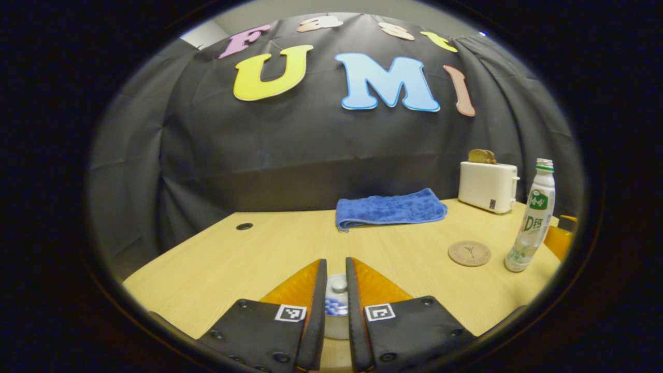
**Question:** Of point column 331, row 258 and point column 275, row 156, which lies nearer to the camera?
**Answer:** point column 331, row 258

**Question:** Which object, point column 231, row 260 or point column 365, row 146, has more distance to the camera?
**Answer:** point column 365, row 146

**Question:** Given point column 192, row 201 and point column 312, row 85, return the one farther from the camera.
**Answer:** point column 192, row 201

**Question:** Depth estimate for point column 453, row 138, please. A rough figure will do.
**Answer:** 49 cm

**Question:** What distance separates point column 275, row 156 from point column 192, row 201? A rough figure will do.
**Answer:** 50 cm

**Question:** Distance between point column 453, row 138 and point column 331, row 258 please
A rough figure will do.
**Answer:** 64 cm

